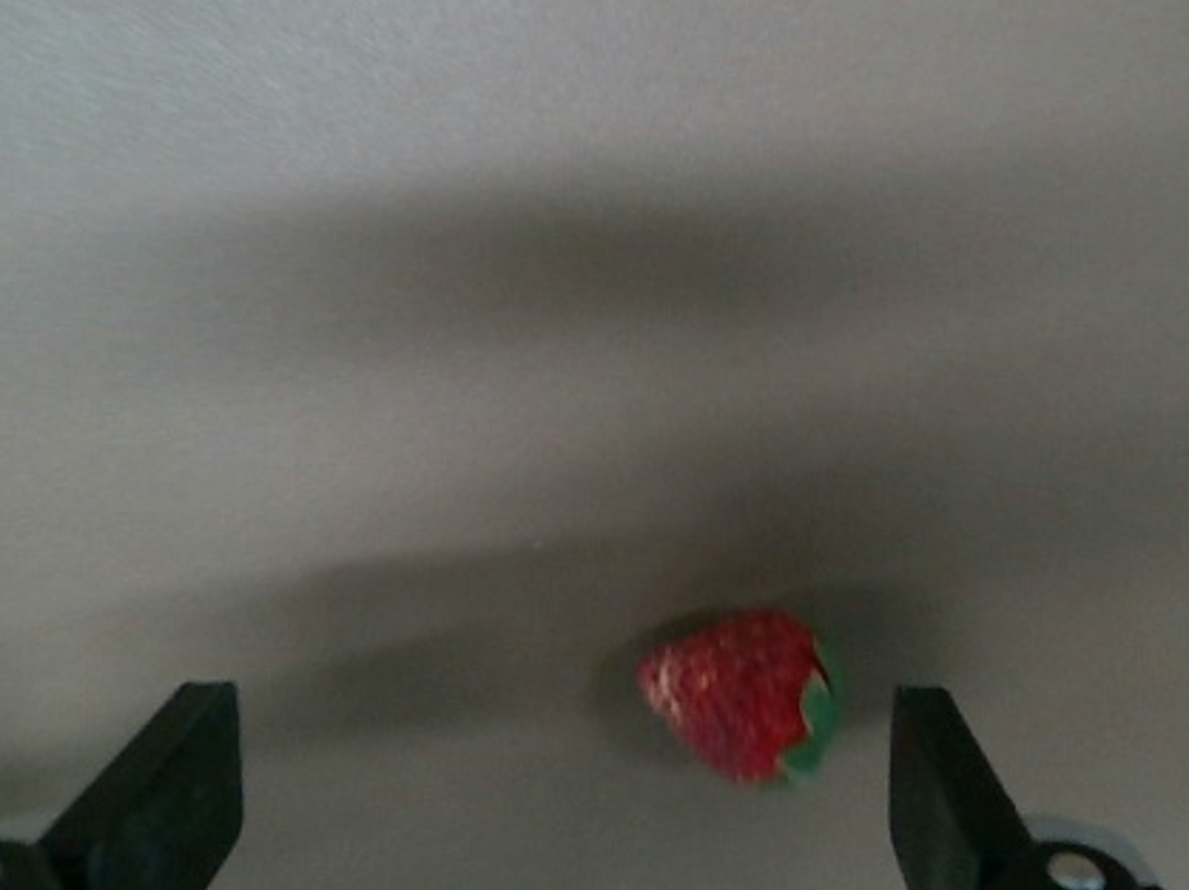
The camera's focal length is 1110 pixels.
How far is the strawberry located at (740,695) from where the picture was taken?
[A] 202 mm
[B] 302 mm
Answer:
[A]
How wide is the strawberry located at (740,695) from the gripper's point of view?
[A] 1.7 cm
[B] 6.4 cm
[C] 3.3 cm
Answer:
[C]
